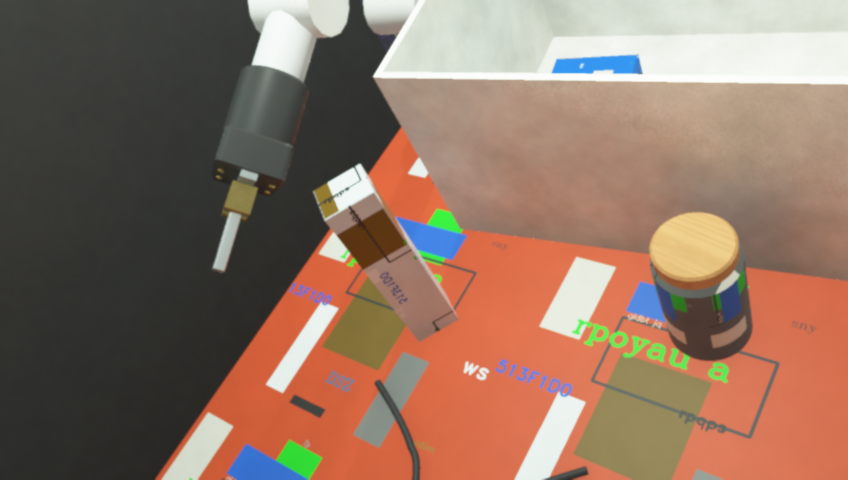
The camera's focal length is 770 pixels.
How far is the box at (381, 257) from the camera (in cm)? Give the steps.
Real size ~ 4.7 cm
Opposite edges: (363, 270), (409, 239)
Size in the image = sqrt((409 - 363)**2 + (270 - 239)**2) = 55 px
Distance = focal length * real size / size in the image = 770 * 4.7 / 55 = 65.8 cm
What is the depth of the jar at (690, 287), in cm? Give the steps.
Real size ~ 6.3 cm
Opposite edges: (657, 292), (746, 281)
Size in the image = sqrt((746 - 657)**2 + (292 - 281)**2) = 90 px
Distance = focal length * real size / size in the image = 770 * 6.3 / 90 = 53.9 cm
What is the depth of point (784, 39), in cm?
79.7
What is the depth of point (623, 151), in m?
0.604
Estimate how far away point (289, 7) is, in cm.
63.1
